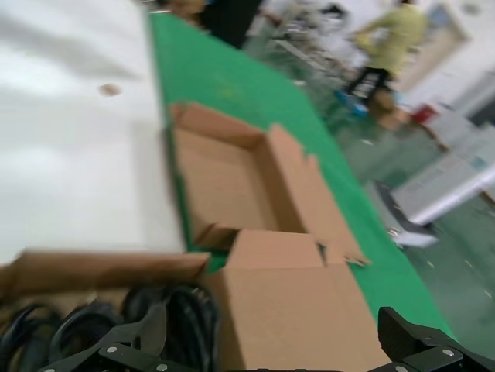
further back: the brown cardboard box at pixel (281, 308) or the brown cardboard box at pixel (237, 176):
The brown cardboard box at pixel (237, 176).
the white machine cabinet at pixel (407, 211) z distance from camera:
239.7 cm.
